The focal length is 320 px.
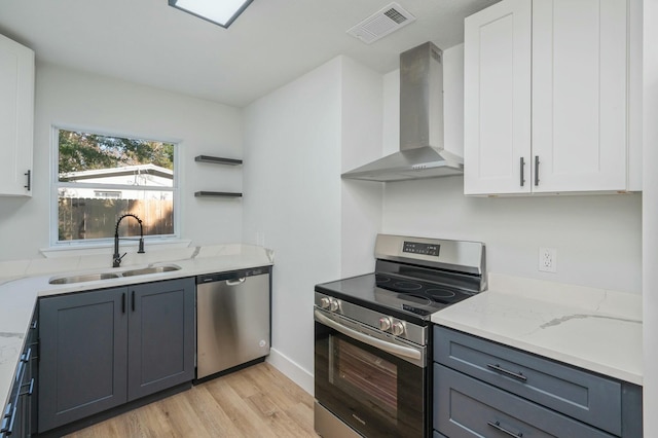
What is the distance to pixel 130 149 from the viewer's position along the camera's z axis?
2.90 meters

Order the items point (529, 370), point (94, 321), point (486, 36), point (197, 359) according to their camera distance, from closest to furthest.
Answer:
point (529, 370) → point (486, 36) → point (94, 321) → point (197, 359)

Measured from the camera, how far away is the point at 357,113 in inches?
92.5

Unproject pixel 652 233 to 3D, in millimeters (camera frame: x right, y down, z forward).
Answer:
(946, 44, 928)

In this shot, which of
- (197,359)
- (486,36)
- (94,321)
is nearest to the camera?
(486,36)

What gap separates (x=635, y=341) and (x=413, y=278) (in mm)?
1132

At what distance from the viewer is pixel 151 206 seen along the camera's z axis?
3018 mm

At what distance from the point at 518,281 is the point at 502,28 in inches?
52.7

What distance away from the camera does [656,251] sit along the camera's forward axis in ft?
2.97

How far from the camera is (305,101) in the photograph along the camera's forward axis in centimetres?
257

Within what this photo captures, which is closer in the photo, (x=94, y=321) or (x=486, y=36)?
(x=486, y=36)

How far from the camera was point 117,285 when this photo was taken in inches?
83.4

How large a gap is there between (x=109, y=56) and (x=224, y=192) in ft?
4.76

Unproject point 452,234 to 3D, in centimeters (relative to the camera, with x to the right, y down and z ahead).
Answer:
(82, 11, 211)

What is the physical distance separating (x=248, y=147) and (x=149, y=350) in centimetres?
205

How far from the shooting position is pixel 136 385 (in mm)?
2203

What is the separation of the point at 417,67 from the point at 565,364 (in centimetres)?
177

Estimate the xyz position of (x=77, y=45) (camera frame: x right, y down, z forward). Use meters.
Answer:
(-1.69, -1.16, 2.12)

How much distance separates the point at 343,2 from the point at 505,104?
39.3 inches

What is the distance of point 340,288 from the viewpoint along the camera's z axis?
1.95 m

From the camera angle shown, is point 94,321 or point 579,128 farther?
point 94,321

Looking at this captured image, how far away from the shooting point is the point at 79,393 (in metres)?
1.99

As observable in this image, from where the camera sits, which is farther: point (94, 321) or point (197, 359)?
point (197, 359)
